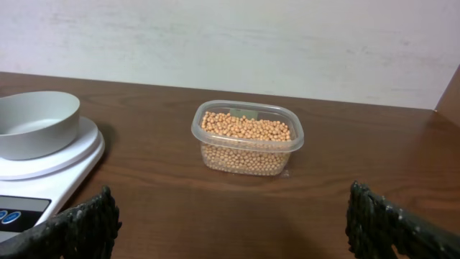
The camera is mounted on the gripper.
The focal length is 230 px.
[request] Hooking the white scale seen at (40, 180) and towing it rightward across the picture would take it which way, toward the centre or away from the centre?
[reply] toward the centre
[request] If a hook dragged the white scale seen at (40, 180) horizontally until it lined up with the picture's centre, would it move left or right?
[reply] right
